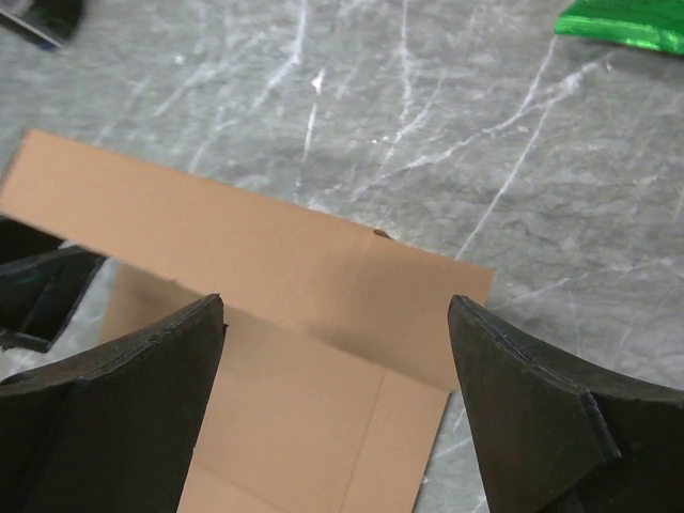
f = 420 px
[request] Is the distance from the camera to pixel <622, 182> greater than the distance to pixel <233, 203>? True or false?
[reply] True.
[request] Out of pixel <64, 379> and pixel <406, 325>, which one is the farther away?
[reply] It would be pixel <406, 325>.
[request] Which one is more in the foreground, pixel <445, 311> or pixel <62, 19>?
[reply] Going with pixel <445, 311>.
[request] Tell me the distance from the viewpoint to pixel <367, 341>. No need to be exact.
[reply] It's about 7 in away.
